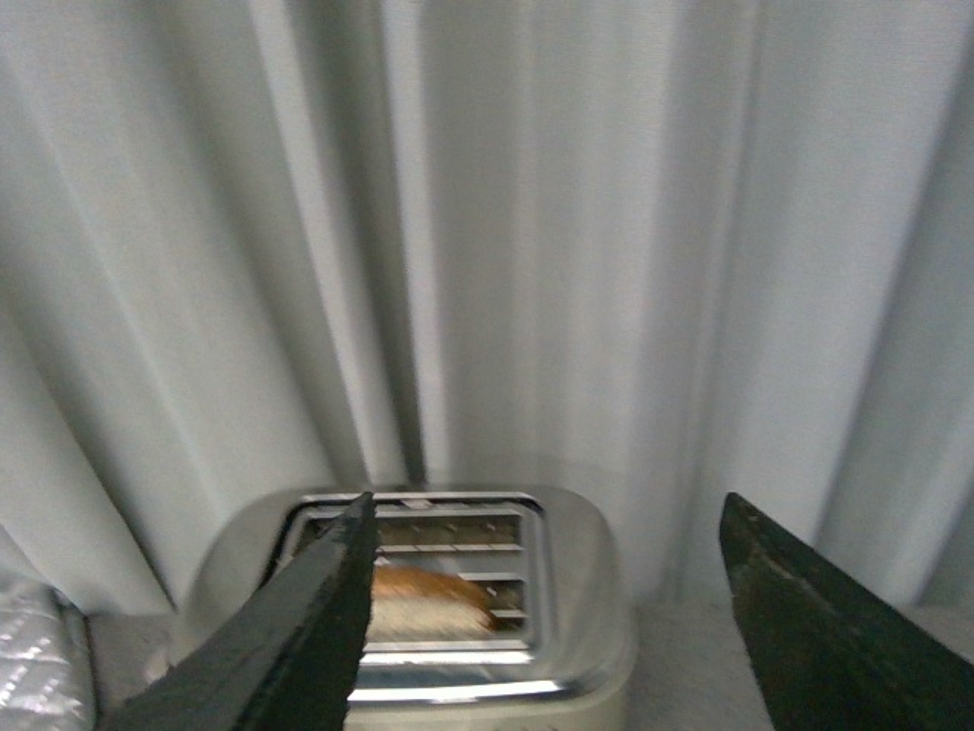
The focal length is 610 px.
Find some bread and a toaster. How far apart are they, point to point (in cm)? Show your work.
Bread: at (425, 600), depth: about 30.4 cm
Toaster: at (588, 585), depth: about 34.0 cm
Difference in the image plane: about 8.8 cm
Depth difference = 34.0 - 30.4 = 3.6 cm
Total distance = sqrt(difference in the image plane^2 + depth difference^2) = sqrt(8.8^2 + 3.6^2) = 9.5 cm
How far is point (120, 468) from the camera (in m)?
0.506
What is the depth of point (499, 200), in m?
0.405
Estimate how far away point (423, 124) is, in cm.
36.0
